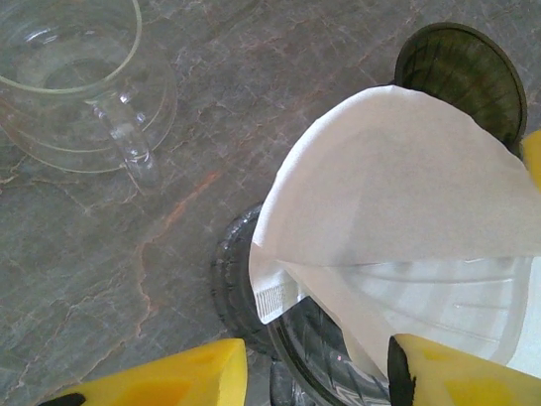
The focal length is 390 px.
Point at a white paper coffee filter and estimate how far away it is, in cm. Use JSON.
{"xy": [417, 201], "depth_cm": 14.8}
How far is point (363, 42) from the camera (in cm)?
34.5
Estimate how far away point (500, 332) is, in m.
0.141
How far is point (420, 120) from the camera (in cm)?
12.4
